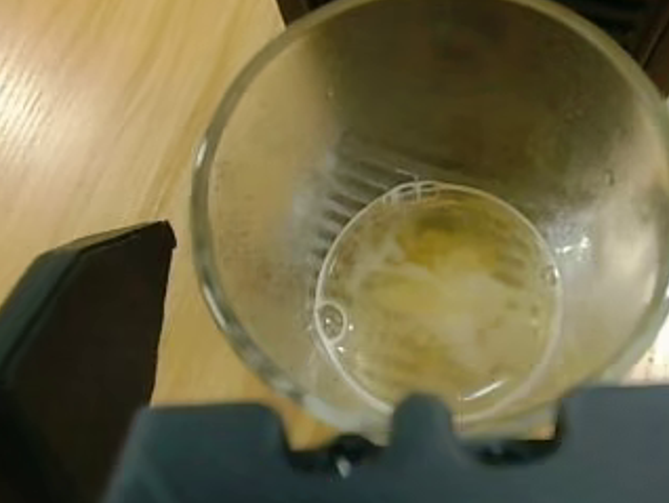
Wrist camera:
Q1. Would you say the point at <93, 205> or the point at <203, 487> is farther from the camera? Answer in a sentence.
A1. The point at <93, 205> is deeper.

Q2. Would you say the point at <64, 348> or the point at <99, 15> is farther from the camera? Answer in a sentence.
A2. The point at <99, 15> is deeper.

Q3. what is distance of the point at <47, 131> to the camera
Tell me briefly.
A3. Somewhere near 234 millimeters.

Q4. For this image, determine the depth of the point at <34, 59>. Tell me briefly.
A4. Roughly 245 millimeters.

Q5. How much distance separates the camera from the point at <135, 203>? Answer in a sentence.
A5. It's roughly 219 millimeters from the lens.

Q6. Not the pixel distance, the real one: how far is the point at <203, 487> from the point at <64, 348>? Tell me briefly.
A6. Best guess: 44 millimeters.

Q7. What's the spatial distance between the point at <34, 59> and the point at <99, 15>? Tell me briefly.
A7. 29 millimeters

